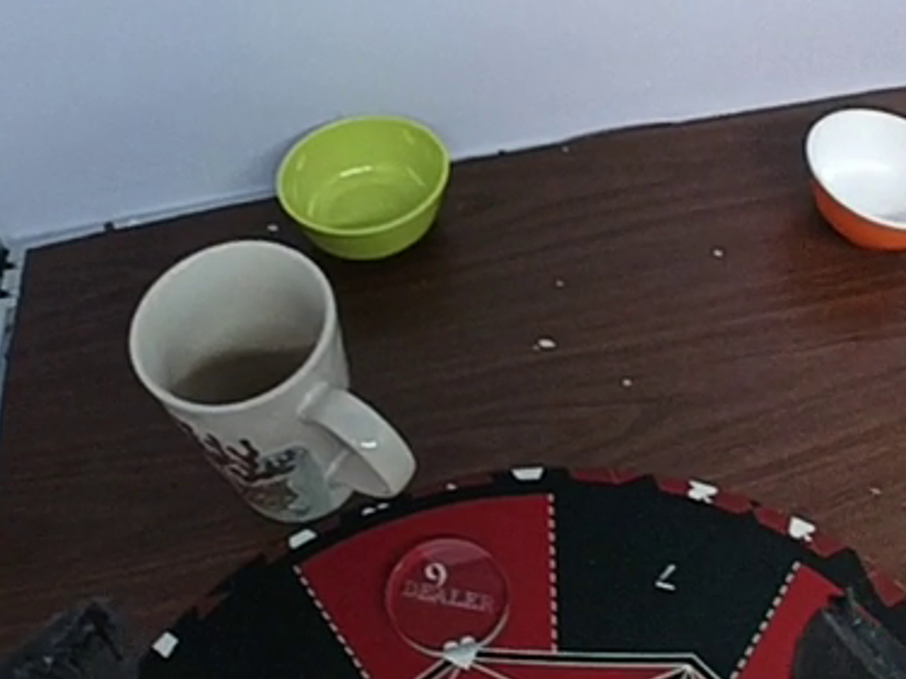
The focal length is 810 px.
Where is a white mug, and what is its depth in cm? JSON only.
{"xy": [234, 331], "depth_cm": 38.3}
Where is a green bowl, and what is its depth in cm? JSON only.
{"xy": [365, 184], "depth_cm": 56.3}
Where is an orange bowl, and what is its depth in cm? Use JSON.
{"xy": [890, 184], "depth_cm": 52.6}
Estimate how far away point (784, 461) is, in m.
0.420
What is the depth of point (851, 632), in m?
0.080
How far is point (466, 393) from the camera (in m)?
0.467
